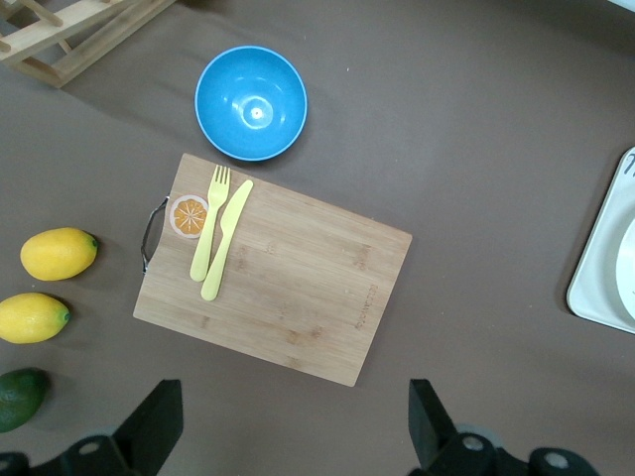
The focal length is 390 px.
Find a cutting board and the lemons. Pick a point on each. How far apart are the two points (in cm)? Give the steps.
Cutting board: at (273, 268), depth ≈ 53.1 cm
Lemons: at (59, 253), depth ≈ 47.8 cm
Gap across the image ≈ 26.4 cm
Depth gap = 53.1 − 47.8 = 5.3 cm
Straight-line distance = √(gap across the image² + depth gap²) = √(26.4² + 5.3²) = 26.9 cm
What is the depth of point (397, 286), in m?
0.56
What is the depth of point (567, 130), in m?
0.54
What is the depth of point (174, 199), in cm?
51.4
